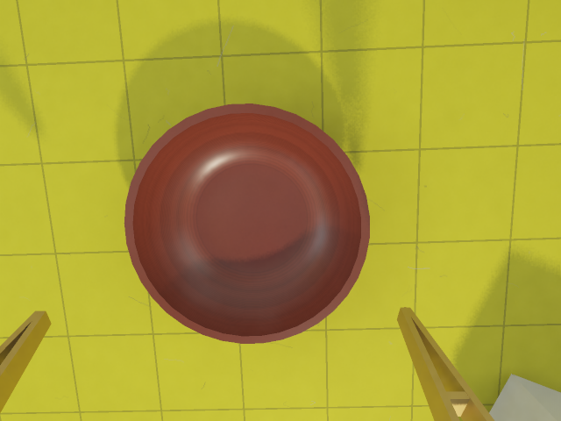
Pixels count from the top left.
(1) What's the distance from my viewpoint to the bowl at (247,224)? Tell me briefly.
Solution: Approximately 14.6 centimetres.
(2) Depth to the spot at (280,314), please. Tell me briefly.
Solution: About 13.9 centimetres from the camera.
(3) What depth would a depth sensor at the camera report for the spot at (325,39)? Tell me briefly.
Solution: Approximately 13.7 centimetres.
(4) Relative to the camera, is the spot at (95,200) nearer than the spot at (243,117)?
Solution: No
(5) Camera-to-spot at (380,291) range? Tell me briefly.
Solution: Estimated at 15.4 centimetres.
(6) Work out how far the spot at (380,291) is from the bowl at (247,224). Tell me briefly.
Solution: Best guess: 6.3 centimetres.
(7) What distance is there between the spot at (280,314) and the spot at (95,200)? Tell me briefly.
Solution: 8.8 centimetres
